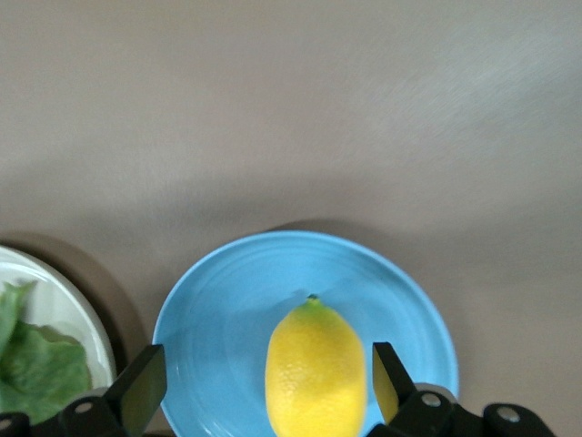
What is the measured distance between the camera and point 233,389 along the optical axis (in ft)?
0.852

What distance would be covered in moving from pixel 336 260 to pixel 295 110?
100 mm

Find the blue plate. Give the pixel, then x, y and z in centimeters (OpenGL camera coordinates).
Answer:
[218, 309], at (-5.3, -6.4, -24.9)

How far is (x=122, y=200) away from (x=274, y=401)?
0.175 m

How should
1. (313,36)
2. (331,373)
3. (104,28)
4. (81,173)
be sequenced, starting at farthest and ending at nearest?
(81,173) > (104,28) > (313,36) > (331,373)

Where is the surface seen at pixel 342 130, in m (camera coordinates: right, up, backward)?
(0.031, 0.057, -0.224)

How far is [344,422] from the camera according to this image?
0.595ft

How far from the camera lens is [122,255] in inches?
10.48

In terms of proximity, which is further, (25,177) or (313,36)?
(25,177)

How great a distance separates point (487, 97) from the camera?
207 mm

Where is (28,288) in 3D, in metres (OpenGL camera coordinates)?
(-0.208, -0.054, -0.274)

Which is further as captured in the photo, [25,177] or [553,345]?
[25,177]

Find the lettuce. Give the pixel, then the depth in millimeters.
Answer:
(36, 373), 273 millimeters

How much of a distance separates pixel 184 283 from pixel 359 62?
18.0 centimetres

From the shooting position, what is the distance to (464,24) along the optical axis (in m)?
0.202

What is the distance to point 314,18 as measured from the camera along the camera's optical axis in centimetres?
21.5

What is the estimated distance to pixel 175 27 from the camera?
229 mm

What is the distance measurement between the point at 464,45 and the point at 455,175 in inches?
2.96

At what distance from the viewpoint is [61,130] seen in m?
0.256

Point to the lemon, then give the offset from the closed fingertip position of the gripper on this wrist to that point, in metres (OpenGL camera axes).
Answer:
[314,373], offset (0.022, -0.021, -0.021)
